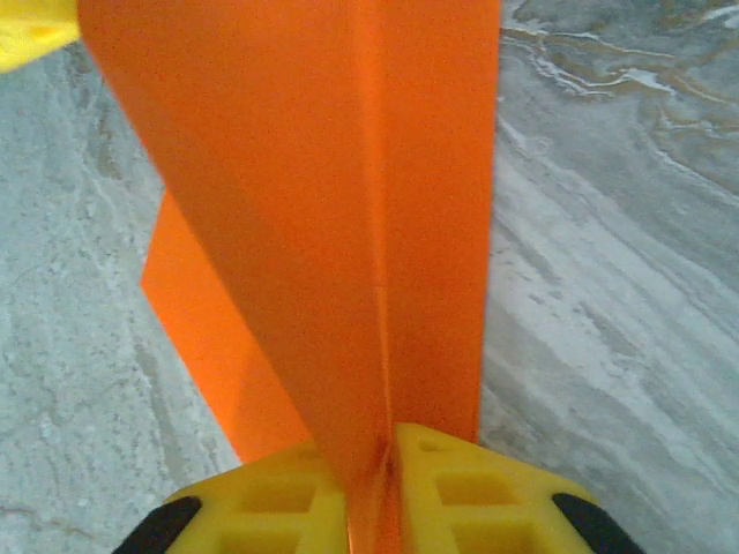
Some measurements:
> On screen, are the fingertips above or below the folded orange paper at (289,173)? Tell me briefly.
The fingertips appear below the folded orange paper at (289,173) in the picture.
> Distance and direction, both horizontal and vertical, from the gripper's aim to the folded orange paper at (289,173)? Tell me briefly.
You'd go 0.023 m to the left and 0.045 m up.
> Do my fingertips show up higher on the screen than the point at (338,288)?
No.
